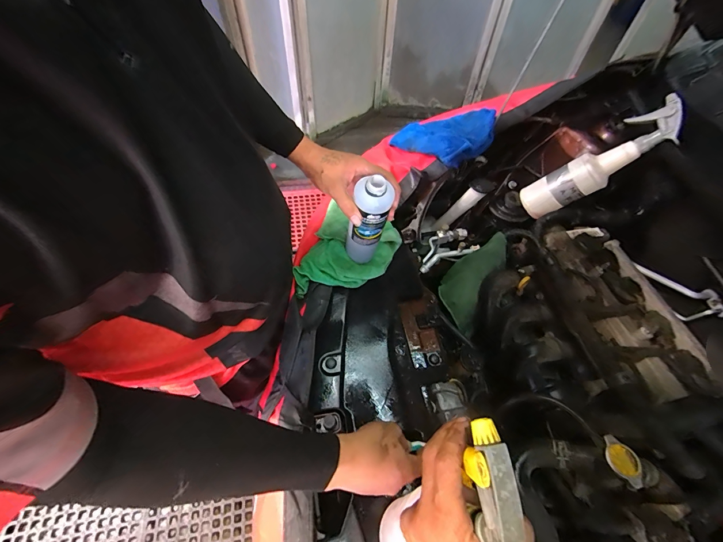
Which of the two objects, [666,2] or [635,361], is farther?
[666,2]

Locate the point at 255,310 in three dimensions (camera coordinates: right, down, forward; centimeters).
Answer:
(-13.6, 5.2, 41.5)

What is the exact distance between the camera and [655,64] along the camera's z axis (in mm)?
752

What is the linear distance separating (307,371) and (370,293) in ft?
0.664

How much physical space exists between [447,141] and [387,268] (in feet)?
1.140

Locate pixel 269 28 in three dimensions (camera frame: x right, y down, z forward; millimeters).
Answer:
(-431, -1138, 1512)

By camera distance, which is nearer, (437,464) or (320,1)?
(437,464)

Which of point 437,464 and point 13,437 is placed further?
point 437,464

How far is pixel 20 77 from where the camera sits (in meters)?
0.138

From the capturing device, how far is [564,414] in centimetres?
54.4

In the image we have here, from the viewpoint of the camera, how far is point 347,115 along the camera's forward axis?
73.61 inches

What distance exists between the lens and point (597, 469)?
494mm

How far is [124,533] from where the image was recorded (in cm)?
94.9

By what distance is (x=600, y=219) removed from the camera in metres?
0.719

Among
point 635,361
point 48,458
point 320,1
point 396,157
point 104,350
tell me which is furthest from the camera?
point 320,1

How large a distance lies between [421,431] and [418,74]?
6.811 ft

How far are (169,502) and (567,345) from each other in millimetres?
664

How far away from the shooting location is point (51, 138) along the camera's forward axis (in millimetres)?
154

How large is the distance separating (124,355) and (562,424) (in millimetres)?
639

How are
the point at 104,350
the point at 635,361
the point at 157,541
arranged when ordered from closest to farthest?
the point at 104,350
the point at 635,361
the point at 157,541

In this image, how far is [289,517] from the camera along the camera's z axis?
40.7 centimetres

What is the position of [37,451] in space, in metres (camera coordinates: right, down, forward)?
(-0.191, 0.107, 0.190)

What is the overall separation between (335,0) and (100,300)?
2.017 m
